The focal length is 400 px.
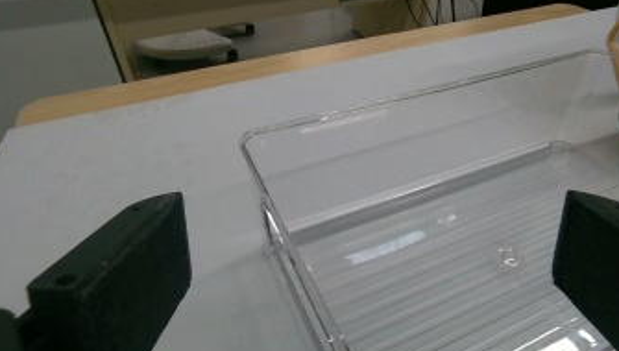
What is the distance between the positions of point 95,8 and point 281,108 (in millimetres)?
1120

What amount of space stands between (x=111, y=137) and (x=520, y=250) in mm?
326

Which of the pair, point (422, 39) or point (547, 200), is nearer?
point (547, 200)

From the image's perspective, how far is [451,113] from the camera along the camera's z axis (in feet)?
1.166

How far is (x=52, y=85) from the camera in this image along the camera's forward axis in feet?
4.258

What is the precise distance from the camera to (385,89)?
395mm

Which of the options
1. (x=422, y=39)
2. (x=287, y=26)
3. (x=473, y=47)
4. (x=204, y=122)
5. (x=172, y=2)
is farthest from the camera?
(x=287, y=26)

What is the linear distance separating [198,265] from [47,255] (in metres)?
0.096

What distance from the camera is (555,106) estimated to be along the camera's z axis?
35.9cm

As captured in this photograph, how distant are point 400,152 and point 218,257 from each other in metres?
0.160

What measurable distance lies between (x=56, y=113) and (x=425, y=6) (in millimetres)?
1546

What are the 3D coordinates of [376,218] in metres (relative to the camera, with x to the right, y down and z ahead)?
(0.043, 0.028, 0.259)

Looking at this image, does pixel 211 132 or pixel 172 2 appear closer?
pixel 211 132

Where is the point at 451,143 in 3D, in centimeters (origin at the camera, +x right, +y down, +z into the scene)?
(11.5, -2.6, 32.0)

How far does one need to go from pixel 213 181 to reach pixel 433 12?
178.2cm

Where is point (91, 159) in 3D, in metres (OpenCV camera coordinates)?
(-0.174, -0.012, 0.328)

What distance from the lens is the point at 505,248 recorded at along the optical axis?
234 mm

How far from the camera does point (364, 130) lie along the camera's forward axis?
1.117 feet

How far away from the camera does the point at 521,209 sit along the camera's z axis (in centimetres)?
25.8

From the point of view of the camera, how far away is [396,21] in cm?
179.0

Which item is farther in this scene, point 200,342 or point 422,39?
point 422,39

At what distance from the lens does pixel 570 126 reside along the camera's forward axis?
1.087 ft

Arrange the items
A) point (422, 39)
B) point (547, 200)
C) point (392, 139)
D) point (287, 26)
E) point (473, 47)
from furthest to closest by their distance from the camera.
point (287, 26)
point (422, 39)
point (473, 47)
point (392, 139)
point (547, 200)
